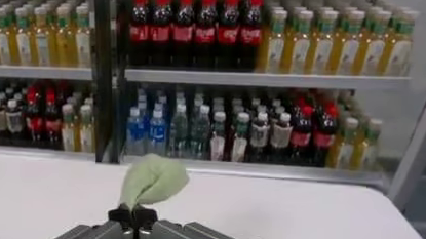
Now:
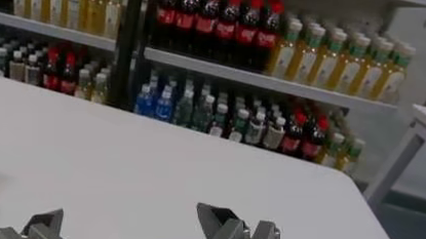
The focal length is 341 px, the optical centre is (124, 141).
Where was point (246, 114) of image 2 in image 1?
[247, 117]
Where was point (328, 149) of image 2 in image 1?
[344, 136]
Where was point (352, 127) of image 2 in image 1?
[364, 107]
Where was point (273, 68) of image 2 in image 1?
[265, 63]
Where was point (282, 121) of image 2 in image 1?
[287, 117]
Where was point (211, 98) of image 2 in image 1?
[206, 108]
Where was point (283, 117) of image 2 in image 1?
[287, 112]
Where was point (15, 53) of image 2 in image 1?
out of view
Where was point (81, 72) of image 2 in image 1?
[64, 108]
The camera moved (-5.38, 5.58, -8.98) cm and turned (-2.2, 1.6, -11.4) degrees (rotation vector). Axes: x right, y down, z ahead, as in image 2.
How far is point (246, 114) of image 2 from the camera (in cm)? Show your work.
Same point in image 1: (247, 117)
Lens distortion: small
With the camera's turn undone = (247, 117) rotated by (2.2, -1.6, 11.4) degrees = (240, 128)
Disparity in y = 128 − 114 = 14 px
Pixels from centre = 128 − 141 = -13 px
Depth = (focal length × move down − pixels from centre × move ahead) / disparity = (341 × 5.58 − (-13) × (-8.98)) / 14 = (1902.78 − 116.74) / 14 = 1786.04 / 14 = 127.6 cm
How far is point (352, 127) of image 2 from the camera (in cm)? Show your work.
Same point in image 1: (364, 107)
Lens distortion: small
With the camera's turn undone = (364, 107) rotated by (2.2, -1.6, 11.4) degrees = (354, 141)
Disparity in y = 141 − 127 = 14 px
Pixels from centre = 141 − 141 = 0 px
Depth = (focal length × move down − pixels from centre × move ahead) / disparity = (341 × 5.58 − 0 × (-8.98)) / 14 = (1902.78 − 0) / 14 = 1902.78 / 14 = 135.9 cm
